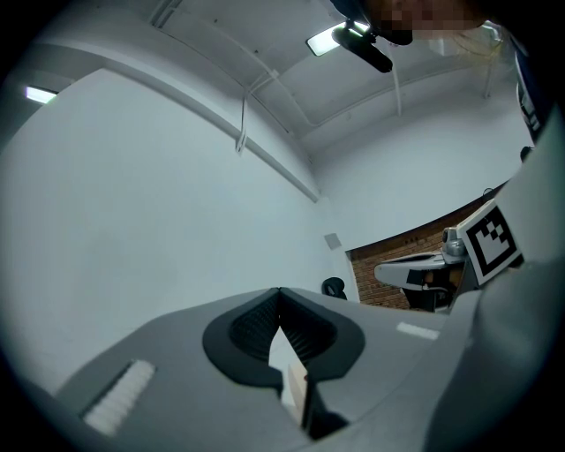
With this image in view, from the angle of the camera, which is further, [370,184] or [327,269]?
[370,184]

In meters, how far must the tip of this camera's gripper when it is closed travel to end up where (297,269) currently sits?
0.81

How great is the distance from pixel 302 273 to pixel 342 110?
223.4 cm

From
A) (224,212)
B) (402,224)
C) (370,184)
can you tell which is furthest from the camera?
(370,184)

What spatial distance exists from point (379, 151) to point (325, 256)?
1.68m

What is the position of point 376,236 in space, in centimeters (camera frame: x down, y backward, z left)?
(15.1, -136.9, -114.0)

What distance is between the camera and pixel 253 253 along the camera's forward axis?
61.0 cm

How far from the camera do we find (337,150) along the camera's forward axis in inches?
76.10

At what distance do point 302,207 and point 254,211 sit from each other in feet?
2.33

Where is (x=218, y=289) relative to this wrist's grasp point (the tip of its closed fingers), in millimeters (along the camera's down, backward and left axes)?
(179, -307, 225)

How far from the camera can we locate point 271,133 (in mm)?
1218

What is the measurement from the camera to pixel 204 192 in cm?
49.8

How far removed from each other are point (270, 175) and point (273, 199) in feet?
0.78

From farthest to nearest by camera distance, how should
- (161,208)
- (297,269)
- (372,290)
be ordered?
(372,290) > (297,269) > (161,208)

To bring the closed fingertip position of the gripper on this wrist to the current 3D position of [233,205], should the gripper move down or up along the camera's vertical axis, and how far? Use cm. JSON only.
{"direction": "up", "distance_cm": 14.0}

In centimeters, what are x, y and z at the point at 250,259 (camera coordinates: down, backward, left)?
(16.5, -58.1, 13.5)

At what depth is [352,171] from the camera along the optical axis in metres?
1.71

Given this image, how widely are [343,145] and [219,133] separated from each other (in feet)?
6.59

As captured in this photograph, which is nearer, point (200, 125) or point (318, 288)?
point (200, 125)

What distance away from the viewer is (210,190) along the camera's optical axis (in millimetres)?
527

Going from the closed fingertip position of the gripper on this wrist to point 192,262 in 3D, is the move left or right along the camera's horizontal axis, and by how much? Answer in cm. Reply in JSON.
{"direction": "left", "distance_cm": 29.2}

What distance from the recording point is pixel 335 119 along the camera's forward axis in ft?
5.32

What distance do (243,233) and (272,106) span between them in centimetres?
191.2

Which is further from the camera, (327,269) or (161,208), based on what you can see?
(327,269)

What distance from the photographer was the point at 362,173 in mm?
1617

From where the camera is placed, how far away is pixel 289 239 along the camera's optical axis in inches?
35.86

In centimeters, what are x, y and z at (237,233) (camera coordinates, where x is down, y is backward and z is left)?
(4.5, -57.1, 19.1)
